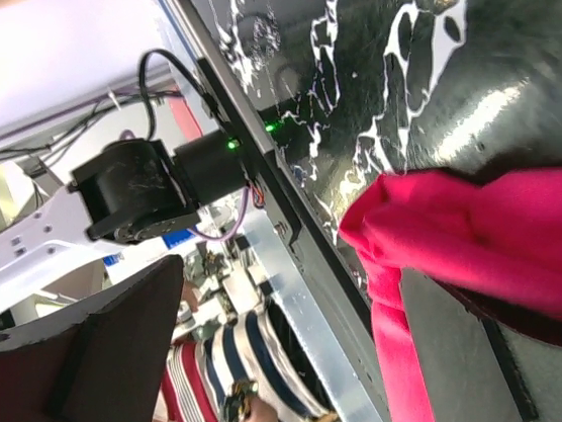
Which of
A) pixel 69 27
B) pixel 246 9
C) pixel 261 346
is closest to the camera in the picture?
pixel 246 9

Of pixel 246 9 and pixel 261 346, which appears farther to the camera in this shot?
pixel 261 346

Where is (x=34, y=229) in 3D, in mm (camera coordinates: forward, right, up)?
(339, -208, -15)

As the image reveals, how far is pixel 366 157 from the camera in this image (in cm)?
17.8

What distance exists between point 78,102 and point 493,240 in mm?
703

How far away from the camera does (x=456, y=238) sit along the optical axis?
10.8 cm

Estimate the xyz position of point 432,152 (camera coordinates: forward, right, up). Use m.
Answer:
(0.132, 0.051, 0.020)

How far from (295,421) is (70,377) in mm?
1186

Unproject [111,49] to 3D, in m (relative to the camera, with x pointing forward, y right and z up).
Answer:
(0.600, -0.256, 0.245)

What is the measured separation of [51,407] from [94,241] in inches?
11.61

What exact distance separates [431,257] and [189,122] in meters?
0.657

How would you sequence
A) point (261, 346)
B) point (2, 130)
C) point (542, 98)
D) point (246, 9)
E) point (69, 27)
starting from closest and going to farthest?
point (542, 98), point (246, 9), point (69, 27), point (2, 130), point (261, 346)

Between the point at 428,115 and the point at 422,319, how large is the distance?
0.065 meters

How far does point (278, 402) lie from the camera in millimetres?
1082

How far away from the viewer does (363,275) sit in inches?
10.22

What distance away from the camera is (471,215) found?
11.3 cm

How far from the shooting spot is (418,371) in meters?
0.144

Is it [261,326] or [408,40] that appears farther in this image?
[261,326]

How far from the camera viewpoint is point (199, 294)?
1118mm

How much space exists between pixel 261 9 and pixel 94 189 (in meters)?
0.216

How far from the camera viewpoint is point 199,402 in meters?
1.108

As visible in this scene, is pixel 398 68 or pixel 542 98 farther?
pixel 398 68

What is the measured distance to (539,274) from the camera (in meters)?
0.085
